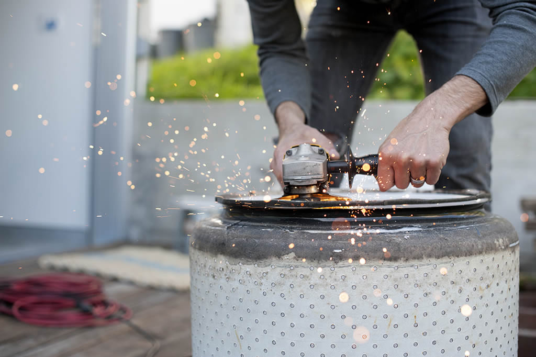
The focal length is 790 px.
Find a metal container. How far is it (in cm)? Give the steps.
Location: (356, 276)
Edge pixels: (192, 279), (516, 276)
Span in pixels = sqrt((516 - 192)^2 + (279 - 276)^2) = 324 px
True span ≈ 45.9 cm
Depth = focal length * true span / span in pixels = 790 * 45.9 / 324 = 111.9 cm
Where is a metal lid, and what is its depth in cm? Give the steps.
Location: (361, 199)
Edge pixels: (218, 201), (490, 199)
Span in pixels = sqrt((490 - 218)^2 + (201 - 199)^2) = 272 px
True span ≈ 40.9 cm
Depth = focal length * true span / span in pixels = 790 * 40.9 / 272 = 118.8 cm
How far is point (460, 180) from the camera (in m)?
1.495
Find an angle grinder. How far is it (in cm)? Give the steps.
Location: (320, 169)
Edge pixels: (282, 173), (377, 163)
Span in pixels = sqrt((377 - 282)^2 + (173 - 163)^2) = 96 px
True span ≈ 14.4 cm
Depth = focal length * true span / span in pixels = 790 * 14.4 / 96 = 118.5 cm
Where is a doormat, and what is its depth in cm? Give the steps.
Location: (127, 266)
Edge pixels: (40, 258), (188, 271)
Span in pixels = sqrt((188 - 40)^2 + (271 - 258)^2) = 149 px
True span ≈ 49.1 cm
Depth = focal length * true span / span in pixels = 790 * 49.1 / 149 = 260.3 cm
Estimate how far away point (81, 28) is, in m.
3.063
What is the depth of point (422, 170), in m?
1.164
